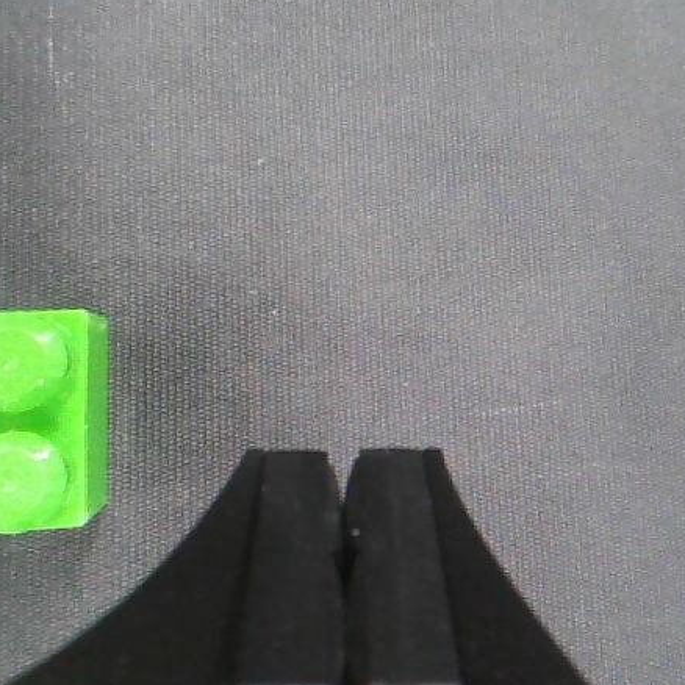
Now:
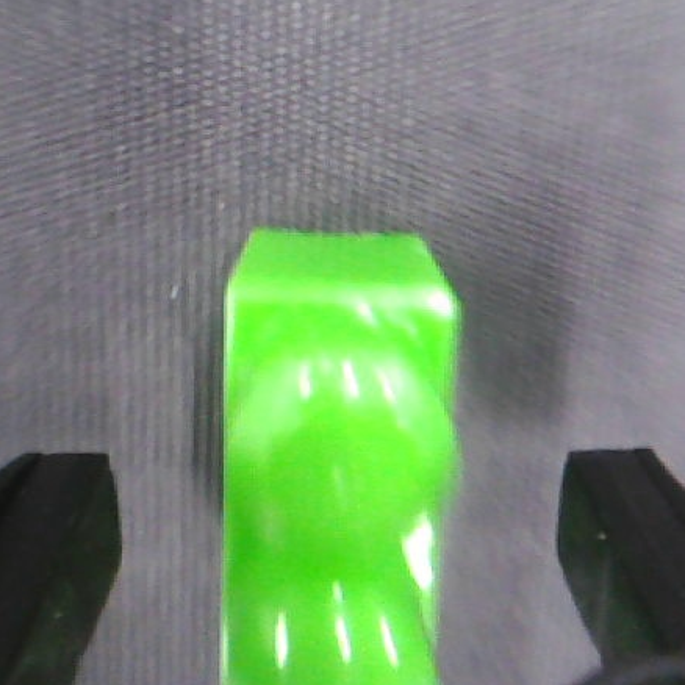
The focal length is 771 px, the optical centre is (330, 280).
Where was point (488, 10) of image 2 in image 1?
[149, 206]
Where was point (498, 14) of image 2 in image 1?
[153, 208]
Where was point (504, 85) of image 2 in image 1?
[158, 238]
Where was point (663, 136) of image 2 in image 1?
[236, 258]
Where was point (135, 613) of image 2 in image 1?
out of view
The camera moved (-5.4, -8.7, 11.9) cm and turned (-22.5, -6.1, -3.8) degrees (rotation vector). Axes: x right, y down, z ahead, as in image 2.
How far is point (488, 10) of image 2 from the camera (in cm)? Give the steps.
Same point in image 1: (149, 206)
Lens distortion: small
Corrected for the turn = (149, 206) rotated by (22.5, 6.1, 3.8) degrees = (234, -136)
Disparity in x = 234 - 488 = -254 px
Pixels from centre = 234 - 330 = -96 px
Depth = (focal length * move right - pixels from centre * move ahead) / disparity = (771 * (-5.4) - (-96) * 11.9) / (-254) = (-4163.4 - (-1142.4)) / (-254) = -3021 / (-254) = 11.9 cm
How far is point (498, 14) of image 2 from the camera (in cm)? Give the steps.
Same point in image 1: (153, 208)
Lens distortion: small
Corrected for the turn = (153, 208) rotated by (22.5, 6.1, 3.8) degrees = (238, -133)
Disparity in x = 238 - 498 = -260 px
Pixels from centre = 238 - 330 = -92 px
Depth = (focal length * move right - pixels from centre * move ahead) / disparity = (771 * (-5.4) - (-92) * 11.9) / (-260) = (-4163.4 - (-1094.8)) / (-260) = -3068.6 / (-260) = 11.8 cm
